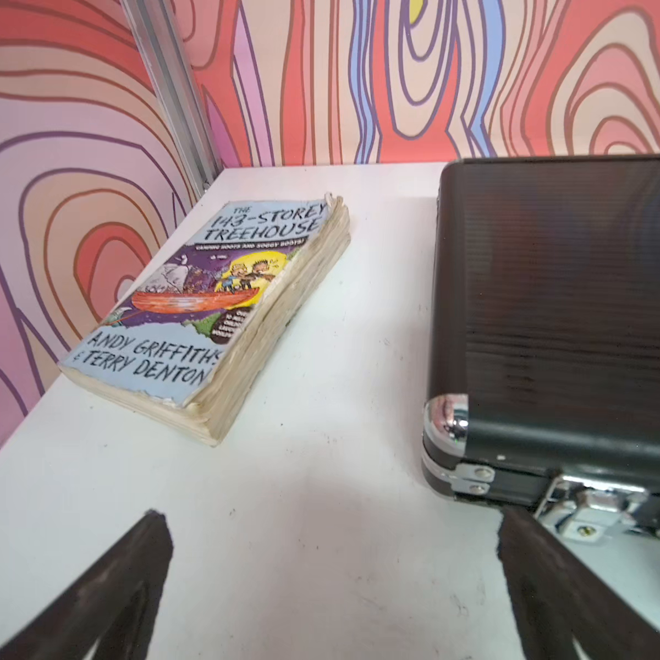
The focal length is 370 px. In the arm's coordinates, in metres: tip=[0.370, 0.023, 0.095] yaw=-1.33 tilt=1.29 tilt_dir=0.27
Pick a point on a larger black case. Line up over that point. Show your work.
Larger black case: pixel (644, 319)
Where the gripper would land: (347, 614)
Offset right in the picture ~ 0.130 m
Offset up in the picture ~ 0.077 m
Picture right, in the arm's axes = (cos(yaw), sin(yaw)) = (cos(-1.33), sin(-1.33)) = (0.238, -0.971)
Picture up, in the arm's axes = (-sin(yaw), cos(yaw)) = (0.971, 0.238)
Move = offset right * picture right + offset up * picture up = 0.130 * (0.238, -0.971) + 0.077 * (0.971, 0.238) = (0.106, -0.108) m
Goal = tip + move = (0.370, 0.023) + (0.106, -0.108) = (0.476, -0.085) m
Length of the move = sqrt(0.106**2 + (-0.108)**2) = 0.151 m
Already lined up (within 0.02 m)? 0.151 >= 0.02, so no
